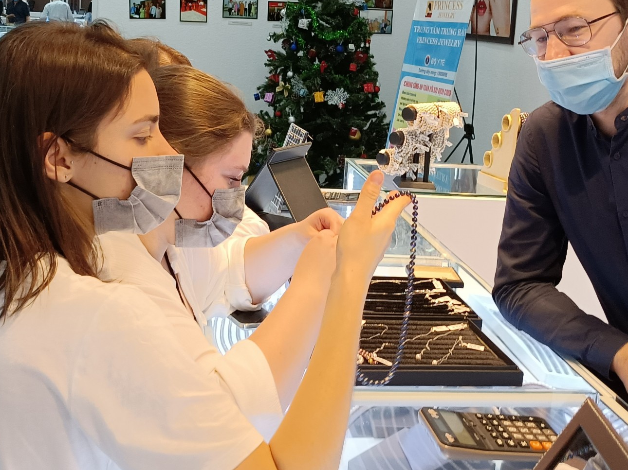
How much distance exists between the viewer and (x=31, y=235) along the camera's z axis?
3.10 feet

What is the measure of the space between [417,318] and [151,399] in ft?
3.19

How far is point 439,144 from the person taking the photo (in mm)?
2237

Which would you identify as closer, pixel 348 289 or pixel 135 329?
pixel 135 329

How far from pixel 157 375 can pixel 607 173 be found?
43.1 inches

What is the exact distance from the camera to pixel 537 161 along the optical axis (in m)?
1.75

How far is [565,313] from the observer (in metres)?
1.61

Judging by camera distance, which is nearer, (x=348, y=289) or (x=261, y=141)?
(x=348, y=289)

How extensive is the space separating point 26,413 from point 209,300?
2.77ft

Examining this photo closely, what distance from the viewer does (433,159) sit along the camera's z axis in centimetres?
224

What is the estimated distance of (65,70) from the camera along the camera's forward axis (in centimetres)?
98

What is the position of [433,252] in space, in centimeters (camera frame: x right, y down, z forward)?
(32, 4, 230)

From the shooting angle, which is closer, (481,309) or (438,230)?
(481,309)

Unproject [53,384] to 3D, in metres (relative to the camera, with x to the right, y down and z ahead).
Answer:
(-0.26, 0.15, 0.86)

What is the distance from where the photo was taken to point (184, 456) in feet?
2.79

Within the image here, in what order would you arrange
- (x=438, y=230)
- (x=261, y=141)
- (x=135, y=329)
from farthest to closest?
(x=261, y=141) > (x=438, y=230) > (x=135, y=329)

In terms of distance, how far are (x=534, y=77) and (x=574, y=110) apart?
163 inches

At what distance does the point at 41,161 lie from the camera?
3.22 feet

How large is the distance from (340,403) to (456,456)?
16.0 inches

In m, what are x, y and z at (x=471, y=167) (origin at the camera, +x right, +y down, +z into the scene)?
(0.76, -0.33, 4.06)

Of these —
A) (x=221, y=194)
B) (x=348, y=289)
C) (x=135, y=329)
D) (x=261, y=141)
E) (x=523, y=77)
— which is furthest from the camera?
(x=261, y=141)

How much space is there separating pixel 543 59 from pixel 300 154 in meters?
0.53

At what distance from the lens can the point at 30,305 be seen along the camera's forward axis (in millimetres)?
873
